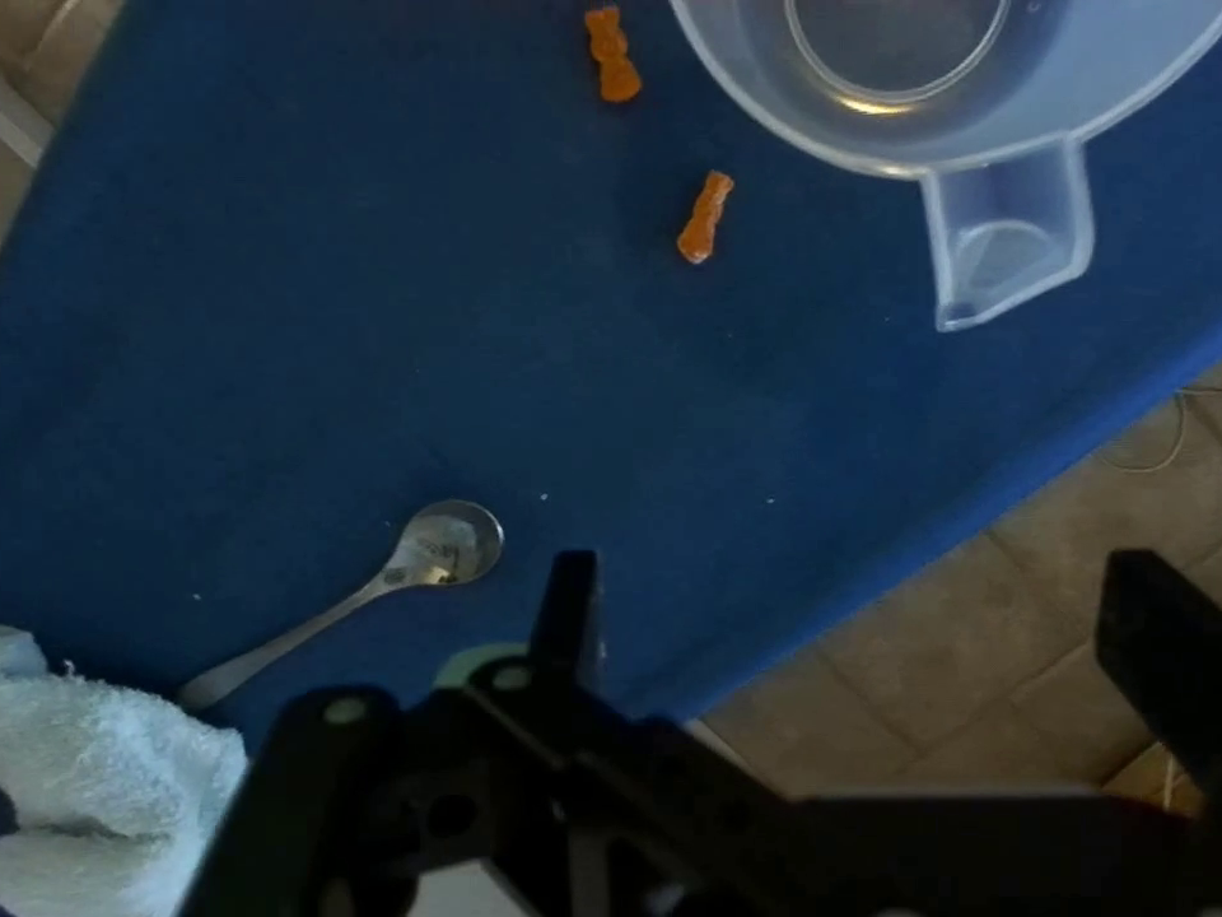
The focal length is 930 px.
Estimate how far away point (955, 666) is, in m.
1.505
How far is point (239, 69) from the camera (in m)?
0.323
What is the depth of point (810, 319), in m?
0.339
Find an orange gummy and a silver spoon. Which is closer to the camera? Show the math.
Orange gummy: at (716, 189), depth: about 32.4 cm
Silver spoon: at (449, 545), depth: about 37.6 cm
Comparison: 32.4 < 37.6
Answer: orange gummy
